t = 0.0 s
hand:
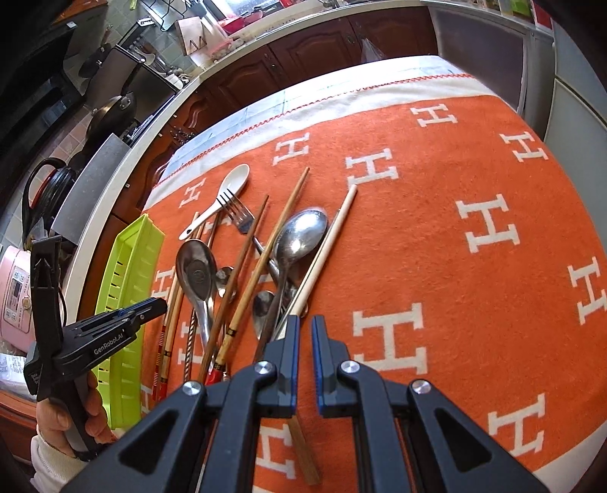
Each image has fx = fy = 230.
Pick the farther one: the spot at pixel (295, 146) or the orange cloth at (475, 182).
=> the spot at pixel (295, 146)
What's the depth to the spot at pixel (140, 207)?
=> 0.499 meters
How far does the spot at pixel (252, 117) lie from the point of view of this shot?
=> 0.363 meters
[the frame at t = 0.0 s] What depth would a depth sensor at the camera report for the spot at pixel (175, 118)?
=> 0.626 meters
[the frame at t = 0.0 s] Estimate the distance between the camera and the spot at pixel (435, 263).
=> 0.137 meters
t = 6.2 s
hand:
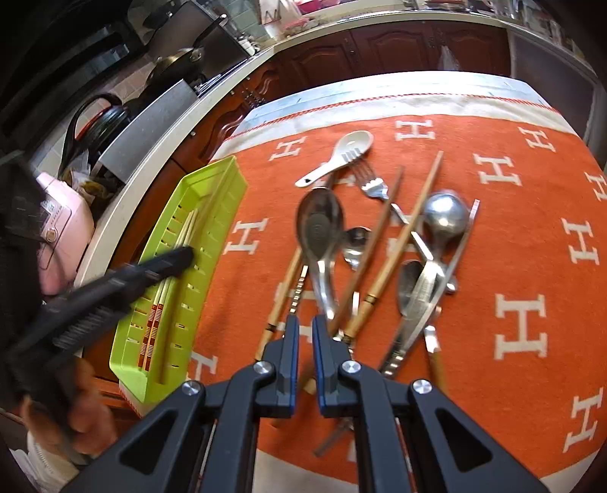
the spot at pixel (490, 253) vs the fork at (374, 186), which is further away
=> the fork at (374, 186)
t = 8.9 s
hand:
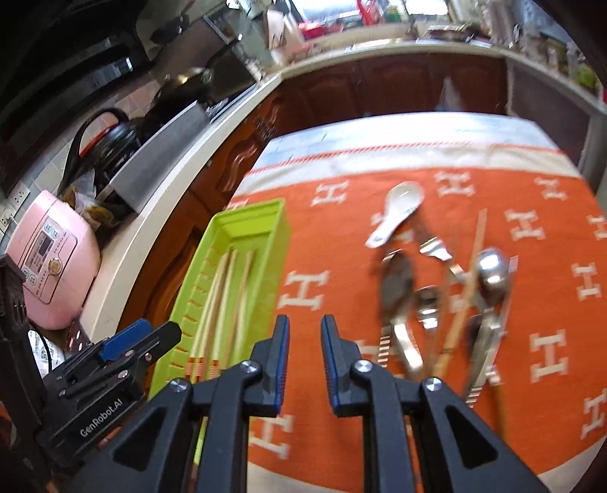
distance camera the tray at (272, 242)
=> 0.240 meters
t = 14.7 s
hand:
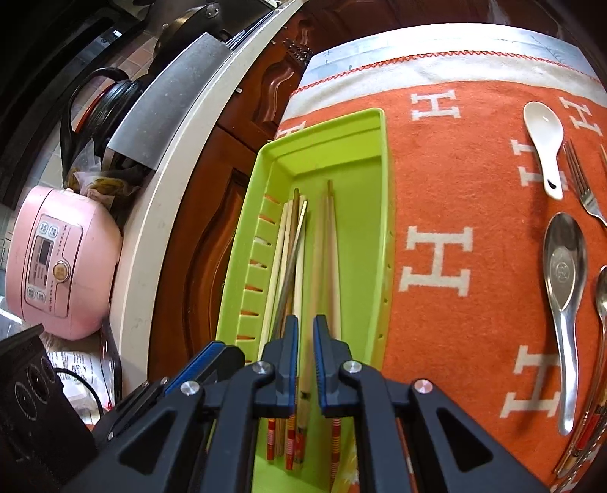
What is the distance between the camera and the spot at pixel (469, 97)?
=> 0.132 meters
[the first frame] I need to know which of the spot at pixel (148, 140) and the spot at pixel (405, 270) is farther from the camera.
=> the spot at pixel (148, 140)
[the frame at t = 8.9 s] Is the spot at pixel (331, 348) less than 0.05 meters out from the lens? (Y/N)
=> N
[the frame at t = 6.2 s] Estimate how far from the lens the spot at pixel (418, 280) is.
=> 0.143 meters
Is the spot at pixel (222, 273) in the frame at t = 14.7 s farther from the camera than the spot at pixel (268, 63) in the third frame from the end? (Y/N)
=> N
